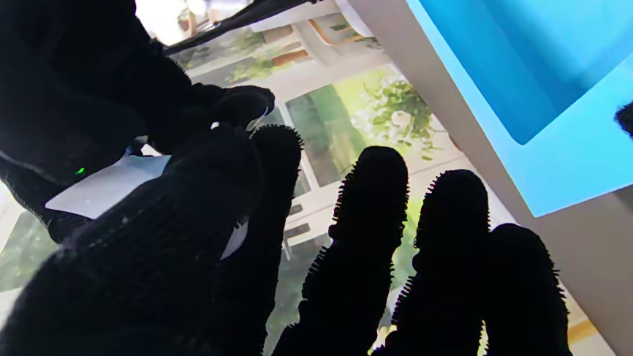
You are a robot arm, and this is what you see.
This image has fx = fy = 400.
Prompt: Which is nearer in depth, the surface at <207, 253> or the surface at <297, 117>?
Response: the surface at <207, 253>

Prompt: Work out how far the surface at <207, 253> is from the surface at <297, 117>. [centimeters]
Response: 60.6 centimetres

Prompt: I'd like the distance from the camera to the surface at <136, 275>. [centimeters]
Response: 6.4 centimetres

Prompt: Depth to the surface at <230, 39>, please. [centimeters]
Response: 89.2 centimetres

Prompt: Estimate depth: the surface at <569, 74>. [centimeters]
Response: 28.3 centimetres

